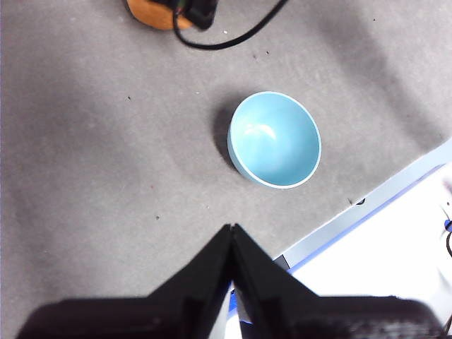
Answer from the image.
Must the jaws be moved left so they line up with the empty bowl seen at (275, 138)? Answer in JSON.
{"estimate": false}

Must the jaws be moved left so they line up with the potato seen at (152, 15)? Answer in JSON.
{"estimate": true}

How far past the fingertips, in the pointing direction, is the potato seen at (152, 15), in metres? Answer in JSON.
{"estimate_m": 0.321}

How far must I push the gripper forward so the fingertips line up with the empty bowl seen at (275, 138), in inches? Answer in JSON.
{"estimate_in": 12.3}

